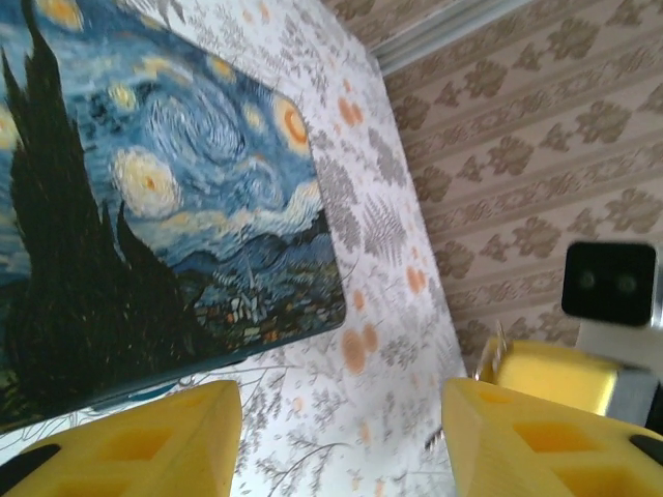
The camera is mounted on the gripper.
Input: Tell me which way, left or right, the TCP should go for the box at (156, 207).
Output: left
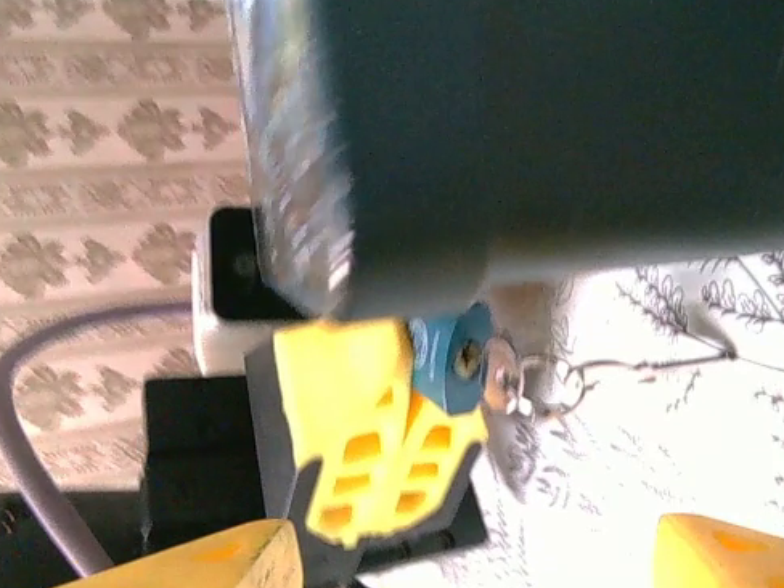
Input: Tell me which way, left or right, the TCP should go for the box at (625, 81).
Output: right
